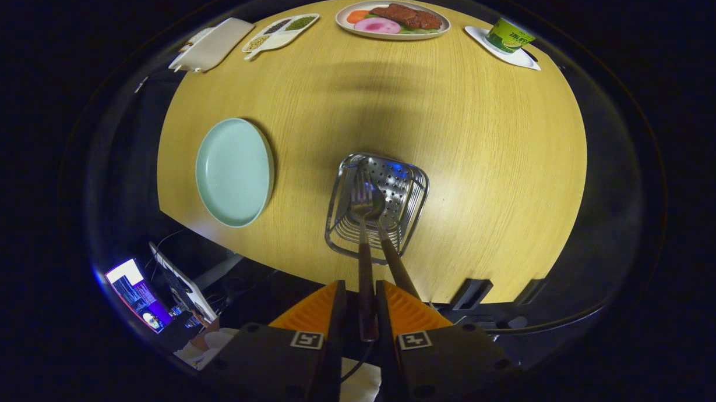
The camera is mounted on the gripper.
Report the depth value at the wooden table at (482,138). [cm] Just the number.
20.6
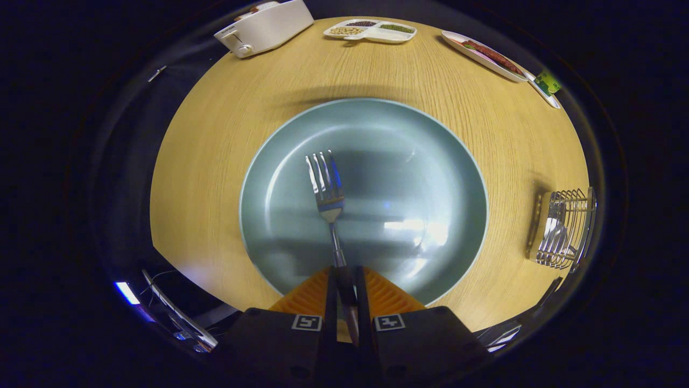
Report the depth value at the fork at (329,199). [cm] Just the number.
14.8
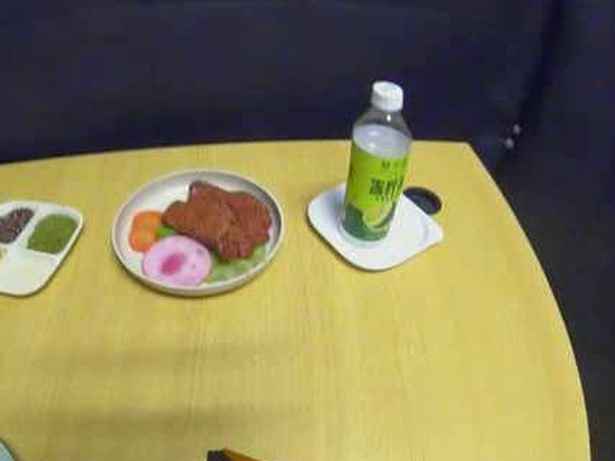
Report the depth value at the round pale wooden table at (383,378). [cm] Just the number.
44.0
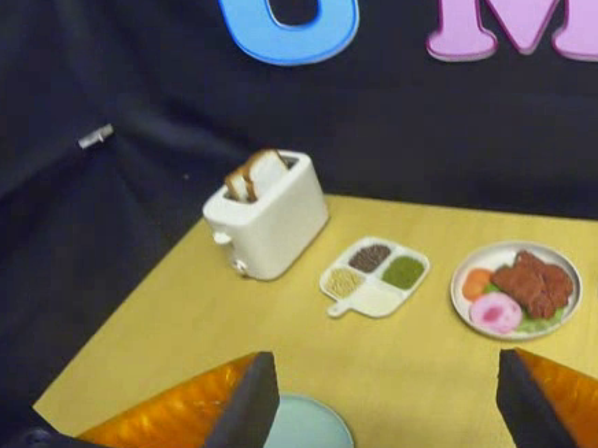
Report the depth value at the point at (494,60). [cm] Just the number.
63.1
